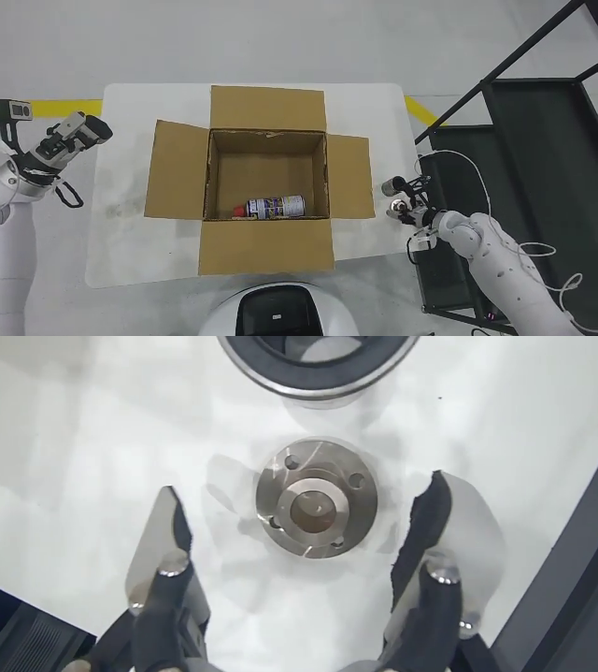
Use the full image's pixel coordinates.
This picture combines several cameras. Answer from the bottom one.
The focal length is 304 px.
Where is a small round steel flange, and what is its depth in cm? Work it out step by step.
Position in the image: (316, 507)
Opposite edges: (256, 498), (376, 498)
Span in pixels = 376 - 256 = 120 px
True span ≈ 5.5 cm
Distance = focal length × true span / span in pixels = 304 × 5.5 / 120 = 13.9 cm
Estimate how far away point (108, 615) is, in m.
0.182
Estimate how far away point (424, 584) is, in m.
0.076
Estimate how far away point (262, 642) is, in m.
0.171
